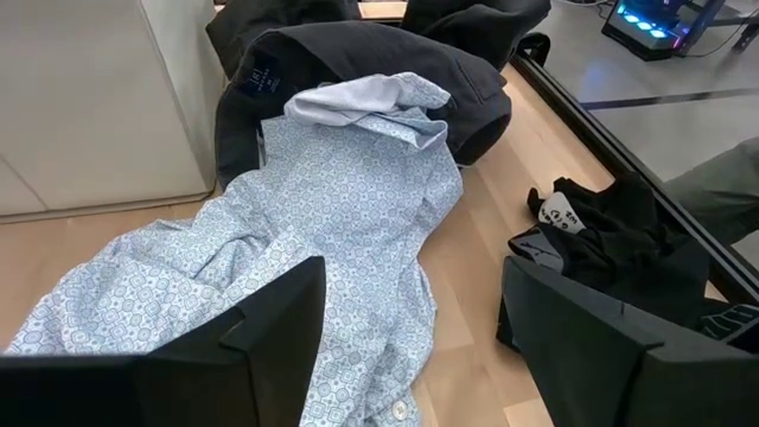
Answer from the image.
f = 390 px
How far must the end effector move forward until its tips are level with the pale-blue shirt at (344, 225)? 0.181 meters
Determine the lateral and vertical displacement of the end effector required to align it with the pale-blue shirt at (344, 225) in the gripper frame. Left by 0.036 meters, down by 0.056 meters
